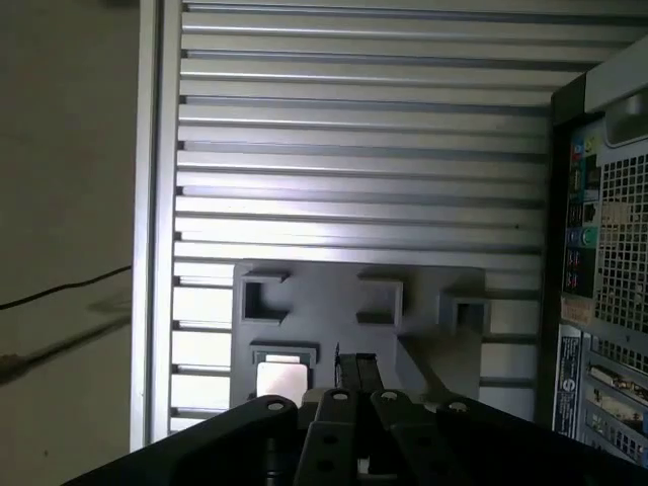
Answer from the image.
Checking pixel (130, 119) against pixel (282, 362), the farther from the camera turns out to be pixel (130, 119).
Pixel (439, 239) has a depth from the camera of 13.7 inches.
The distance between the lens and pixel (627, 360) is 10.9 inches.
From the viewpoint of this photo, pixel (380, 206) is 13.7 inches away.
